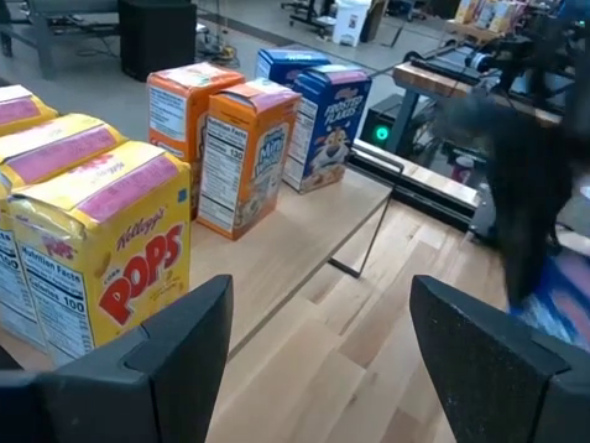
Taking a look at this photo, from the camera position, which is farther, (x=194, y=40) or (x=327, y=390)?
(x=194, y=40)

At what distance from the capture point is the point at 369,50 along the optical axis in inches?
210.44

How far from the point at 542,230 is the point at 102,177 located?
0.699 ft

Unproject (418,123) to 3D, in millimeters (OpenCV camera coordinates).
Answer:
(640, -509, 2080)

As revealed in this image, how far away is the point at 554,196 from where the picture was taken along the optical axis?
0.19 m

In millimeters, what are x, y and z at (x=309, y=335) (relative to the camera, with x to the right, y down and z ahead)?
(17, 134, 469)

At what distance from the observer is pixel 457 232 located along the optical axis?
28.02 inches

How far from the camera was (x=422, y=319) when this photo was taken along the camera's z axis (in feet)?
0.33

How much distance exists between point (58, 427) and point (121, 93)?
3.38m

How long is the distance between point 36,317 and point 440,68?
183.7 cm

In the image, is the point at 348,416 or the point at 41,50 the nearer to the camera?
the point at 348,416

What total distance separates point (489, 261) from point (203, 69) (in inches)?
21.67

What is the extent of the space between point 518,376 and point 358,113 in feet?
1.25

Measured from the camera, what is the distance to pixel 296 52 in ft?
1.37

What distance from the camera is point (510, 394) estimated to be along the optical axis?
6.6 cm

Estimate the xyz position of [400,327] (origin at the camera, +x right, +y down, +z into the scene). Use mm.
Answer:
(133, 134, 506)

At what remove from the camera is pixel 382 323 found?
50.7 centimetres

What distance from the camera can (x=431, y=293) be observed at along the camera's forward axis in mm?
94

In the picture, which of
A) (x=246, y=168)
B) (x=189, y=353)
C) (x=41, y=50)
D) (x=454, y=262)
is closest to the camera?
(x=189, y=353)

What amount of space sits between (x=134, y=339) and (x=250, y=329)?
22.0 centimetres

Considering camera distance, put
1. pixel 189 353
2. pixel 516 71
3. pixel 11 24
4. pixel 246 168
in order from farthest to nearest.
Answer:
1. pixel 11 24
2. pixel 516 71
3. pixel 246 168
4. pixel 189 353

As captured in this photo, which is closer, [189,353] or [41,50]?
[189,353]

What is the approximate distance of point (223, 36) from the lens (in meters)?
4.62
